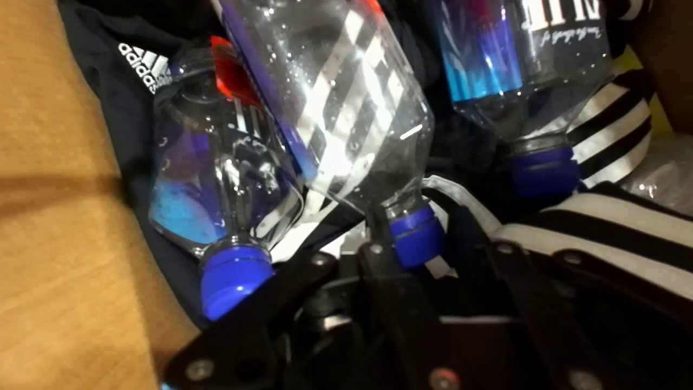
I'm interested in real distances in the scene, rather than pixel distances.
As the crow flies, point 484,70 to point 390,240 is 105 mm.
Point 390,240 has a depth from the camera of 138 mm.
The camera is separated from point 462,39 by 196 mm.
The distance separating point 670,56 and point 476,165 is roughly 143 mm.
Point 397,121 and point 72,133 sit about 157 mm from each other.
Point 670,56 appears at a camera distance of 246 mm.
